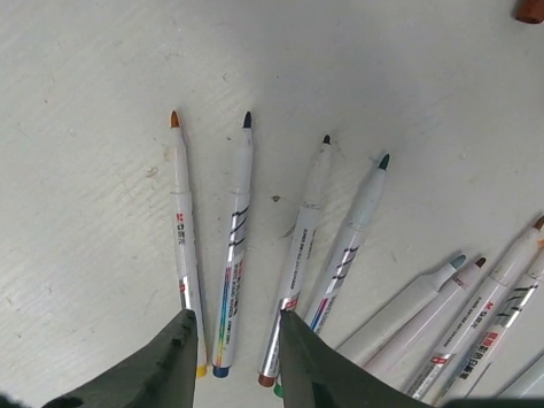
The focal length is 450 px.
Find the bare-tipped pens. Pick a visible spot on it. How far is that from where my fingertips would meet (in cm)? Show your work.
Where the fingertips would meet: pixel (238, 319), depth ≈ 14.9 cm
Bare-tipped pens: pixel (236, 240), depth ≈ 21.3 cm
Forward = object depth - fingertip depth = 21.3 - 14.9 = 6.4 cm
Right of the fingertips ≈ -0.1 cm
Down from the fingertips ≈ -3.0 cm
Straight-line distance = sqrt(forward^2 + right^2 + down^2) = sqrt(6.4^2 + (-0.1)^2 + (-3.0)^2) = 7.1 cm
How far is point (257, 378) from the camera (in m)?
0.248
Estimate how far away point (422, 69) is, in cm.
19.0
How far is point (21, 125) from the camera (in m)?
0.210
